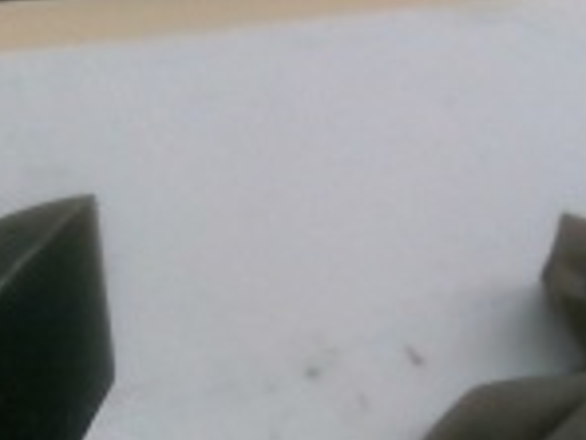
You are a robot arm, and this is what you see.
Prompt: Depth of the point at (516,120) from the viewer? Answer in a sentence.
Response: It's 14.5 inches away.

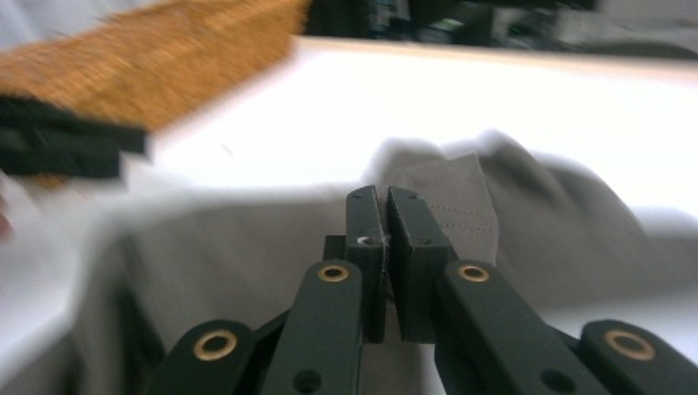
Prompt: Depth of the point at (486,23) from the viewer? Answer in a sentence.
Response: It's 61.0 inches away.

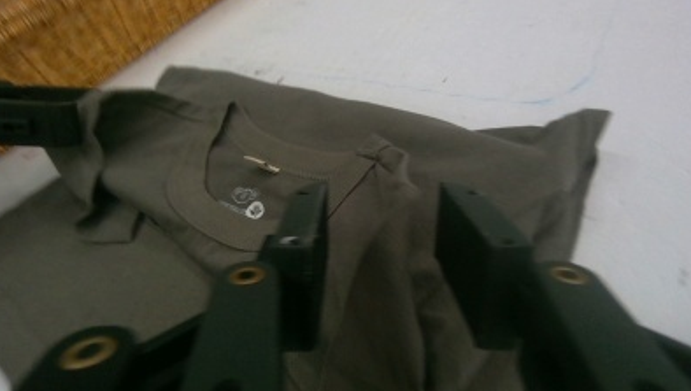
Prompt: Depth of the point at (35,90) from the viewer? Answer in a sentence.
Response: It's 9.1 inches away.

